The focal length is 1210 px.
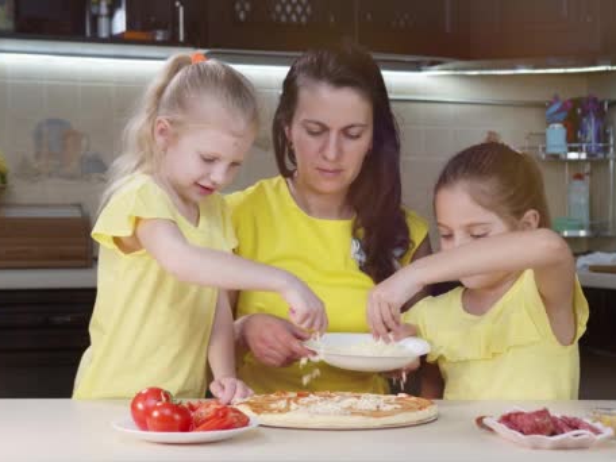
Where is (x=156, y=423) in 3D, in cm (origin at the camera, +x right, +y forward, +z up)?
(-20, 158, -25)

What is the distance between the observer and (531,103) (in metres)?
4.73

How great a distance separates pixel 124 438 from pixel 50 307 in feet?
6.46

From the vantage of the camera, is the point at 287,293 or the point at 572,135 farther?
the point at 572,135

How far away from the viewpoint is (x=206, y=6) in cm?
397

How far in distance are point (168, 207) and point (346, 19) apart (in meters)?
2.17

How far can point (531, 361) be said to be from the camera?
2.17 metres

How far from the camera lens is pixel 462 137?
184 inches

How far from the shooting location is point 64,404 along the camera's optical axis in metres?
1.93

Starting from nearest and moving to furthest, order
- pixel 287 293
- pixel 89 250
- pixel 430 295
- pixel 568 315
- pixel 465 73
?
pixel 287 293 → pixel 568 315 → pixel 430 295 → pixel 89 250 → pixel 465 73

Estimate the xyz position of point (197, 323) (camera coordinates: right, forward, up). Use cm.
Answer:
(-20, 220, -17)

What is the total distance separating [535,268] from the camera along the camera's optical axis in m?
2.04

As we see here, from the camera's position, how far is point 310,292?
183cm

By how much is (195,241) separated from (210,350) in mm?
204

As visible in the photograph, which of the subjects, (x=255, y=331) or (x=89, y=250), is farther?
(x=89, y=250)

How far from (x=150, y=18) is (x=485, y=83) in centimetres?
139

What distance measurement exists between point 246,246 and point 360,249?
9.1 inches

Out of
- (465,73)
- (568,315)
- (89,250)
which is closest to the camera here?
(568,315)

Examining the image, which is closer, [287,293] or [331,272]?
[287,293]

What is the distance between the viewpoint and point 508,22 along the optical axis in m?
4.27

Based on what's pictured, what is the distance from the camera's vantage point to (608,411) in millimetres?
1723

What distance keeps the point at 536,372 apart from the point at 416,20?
2281mm

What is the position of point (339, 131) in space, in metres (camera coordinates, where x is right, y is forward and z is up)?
(0.06, 2.36, 0.19)
